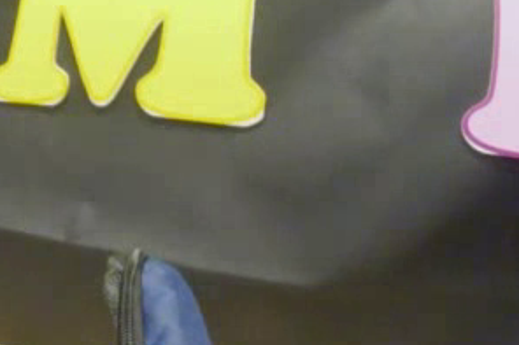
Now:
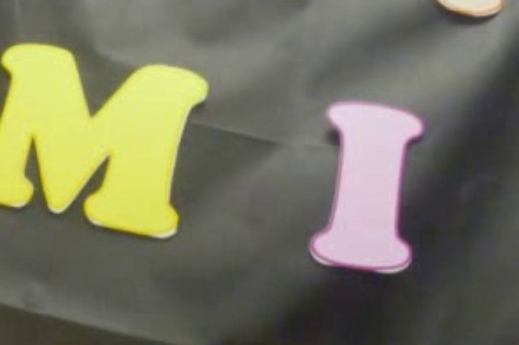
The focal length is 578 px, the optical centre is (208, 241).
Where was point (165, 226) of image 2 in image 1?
[249, 110]
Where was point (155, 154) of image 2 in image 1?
[223, 12]
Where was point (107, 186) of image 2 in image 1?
[163, 62]
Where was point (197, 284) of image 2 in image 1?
[300, 191]
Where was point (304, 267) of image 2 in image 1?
[454, 159]
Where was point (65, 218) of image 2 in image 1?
[113, 112]
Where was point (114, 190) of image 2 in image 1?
[173, 66]
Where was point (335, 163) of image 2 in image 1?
[489, 5]
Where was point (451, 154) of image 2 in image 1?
out of view
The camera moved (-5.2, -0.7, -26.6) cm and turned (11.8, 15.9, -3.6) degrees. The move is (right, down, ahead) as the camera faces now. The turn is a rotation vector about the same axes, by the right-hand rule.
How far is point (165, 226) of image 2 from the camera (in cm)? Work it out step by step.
Same point in image 1: (249, 110)
Lens distortion: too large to triangulate
Estimated depth: about 86.1 cm
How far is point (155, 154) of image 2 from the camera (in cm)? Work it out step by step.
Same point in image 1: (223, 12)
Lens distortion: too large to triangulate
Estimated depth: about 87.6 cm
